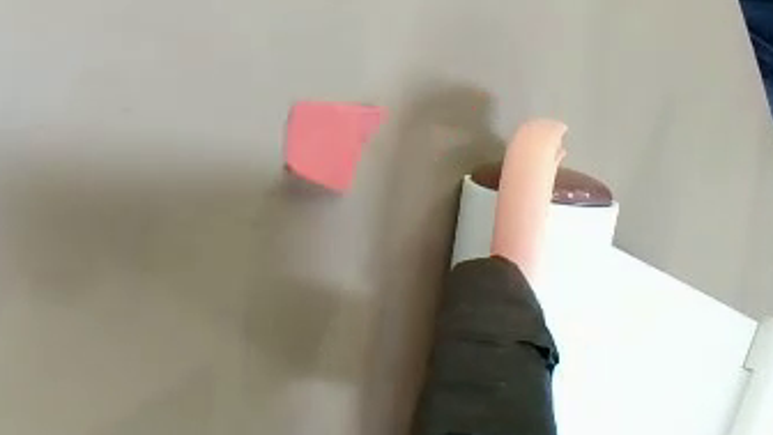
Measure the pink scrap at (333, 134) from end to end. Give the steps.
Real span ≈ 2.1 cm
Edges: (325, 192), (338, 101)
Apparent span = √((338 - 325)² + (192 - 101)²) = 92 px
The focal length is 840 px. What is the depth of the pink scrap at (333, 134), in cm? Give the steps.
Distance from the camera = focal length · real span / apparent span = 840 · 2.1 / 92 = 19.2 cm
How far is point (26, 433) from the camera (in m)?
0.146
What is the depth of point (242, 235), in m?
0.175
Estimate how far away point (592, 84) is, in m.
0.279
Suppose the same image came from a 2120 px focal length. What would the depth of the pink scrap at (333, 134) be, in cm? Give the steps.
Distance from the camera = focal length · real span / apparent span = 2120 · 2.1 / 92 = 48.4 cm
